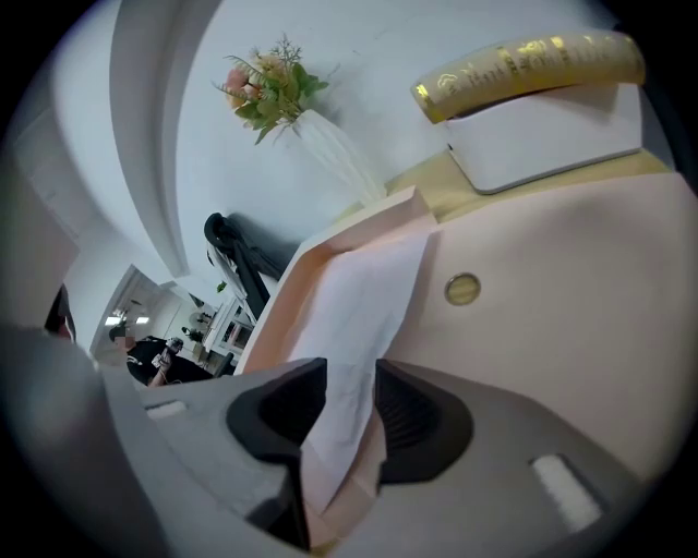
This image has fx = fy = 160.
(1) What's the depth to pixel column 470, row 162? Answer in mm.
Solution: 137
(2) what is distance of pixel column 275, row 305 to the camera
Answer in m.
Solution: 0.220
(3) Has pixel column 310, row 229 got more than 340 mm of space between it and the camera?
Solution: Yes
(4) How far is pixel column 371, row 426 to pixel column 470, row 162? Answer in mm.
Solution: 276
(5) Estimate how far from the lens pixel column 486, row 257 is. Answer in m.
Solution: 0.116
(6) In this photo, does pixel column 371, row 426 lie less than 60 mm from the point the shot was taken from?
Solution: No
